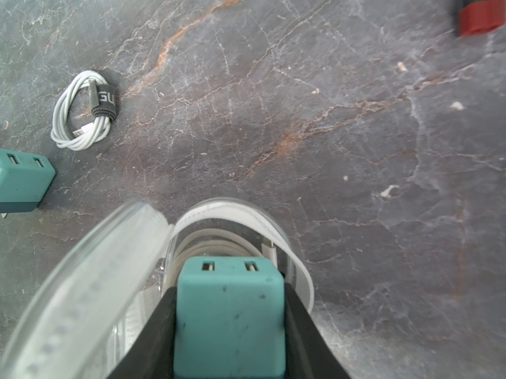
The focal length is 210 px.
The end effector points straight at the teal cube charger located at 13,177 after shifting 168 millimetres to the left and 17 millimetres up.
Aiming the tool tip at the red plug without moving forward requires 110 millimetres to the right and 109 millimetres up.
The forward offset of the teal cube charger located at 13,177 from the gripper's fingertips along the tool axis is 88 millimetres.
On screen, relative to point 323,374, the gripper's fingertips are higher.
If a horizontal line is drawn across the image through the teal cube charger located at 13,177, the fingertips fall below it.
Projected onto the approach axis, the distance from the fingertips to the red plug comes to 53 millimetres.
